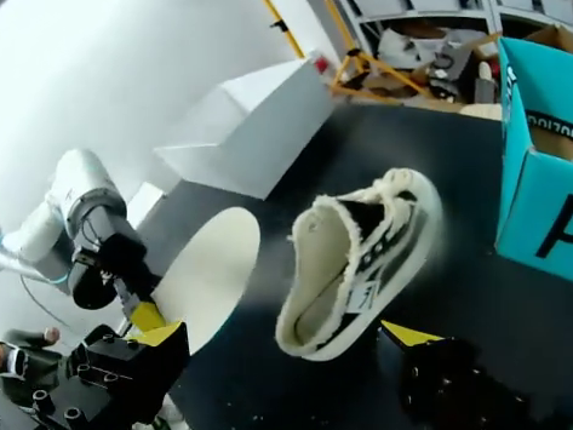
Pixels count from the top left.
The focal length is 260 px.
<question>Looking at this photo, what's the depth of the point at (452,115), in centimeters?</question>
<answer>Approx. 38cm.</answer>
<question>What's the distance to the point at (211,45) from the camera position, in centimeters?</question>
<answer>Approx. 143cm.</answer>
<question>Of the point at (427,239) and the point at (184,103), which is a longer way from the camera?</question>
<answer>The point at (184,103).</answer>
<question>How much distance lies between the point at (427,239) and the point at (287,282), point to point, in centimeters?</question>
<answer>Approx. 19cm.</answer>
<question>For this image, determine the depth of the point at (208,33). Measure in centimeters.</question>
<answer>Approx. 139cm.</answer>
<question>Quick one: depth of the point at (408,179), in centimeters?</question>
<answer>Approx. 25cm.</answer>
<question>depth from camera for the point at (287,282)
Measure in centimeters.</question>
<answer>Approx. 34cm.</answer>
